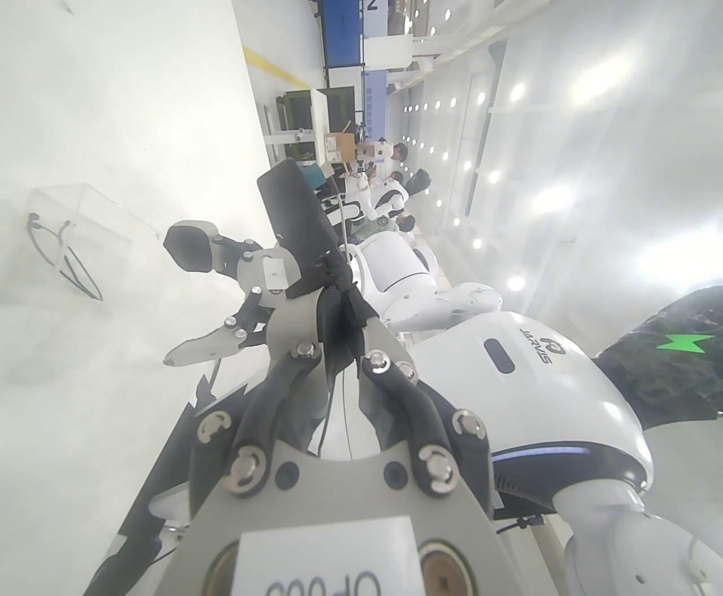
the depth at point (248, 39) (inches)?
83.4 in
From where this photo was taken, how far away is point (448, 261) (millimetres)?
5964 mm
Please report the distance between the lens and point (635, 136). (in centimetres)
289.4 cm
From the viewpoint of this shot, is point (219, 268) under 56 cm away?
yes
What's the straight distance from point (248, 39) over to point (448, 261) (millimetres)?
5186 mm
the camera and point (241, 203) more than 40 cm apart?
yes
